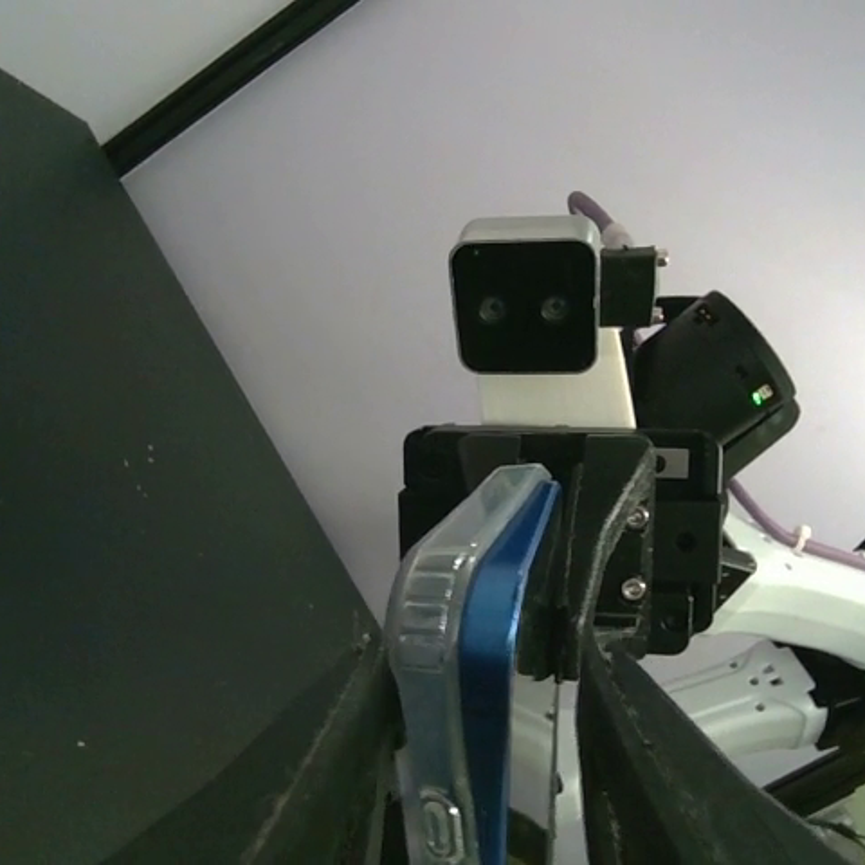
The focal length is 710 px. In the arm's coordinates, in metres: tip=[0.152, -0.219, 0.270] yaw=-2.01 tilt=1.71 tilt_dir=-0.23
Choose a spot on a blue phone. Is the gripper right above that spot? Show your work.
Blue phone: at (512, 615)
Where the gripper would land: left of the image
Error right in the image ~ -0.009 m, after correcting for the viewing angle (in raw pixels, the point is right of the landing spot)
Error up in the image ~ -0.006 m
Image right, in the arm's axes = (cos(yaw), sin(yaw)) = (cos(-2.01), sin(-2.01)) = (-0.425, -0.905)
Image up, in the arm's axes = (-sin(yaw), cos(yaw)) = (0.905, -0.425)
Move = error right * image right + error up * image up = -0.009 * (-0.425, -0.905) + (-0.006) * (0.905, -0.425) = (-0.002, 0.011) m
Goal = tip + move = (0.152, -0.219) + (-0.002, 0.011) = (0.150, -0.208) m
Length of the move = sqrt((-0.002)**2 + 0.011**2) = 0.011 m
Lined up (within 0.02 m)? 0.011 < 0.02, so yes
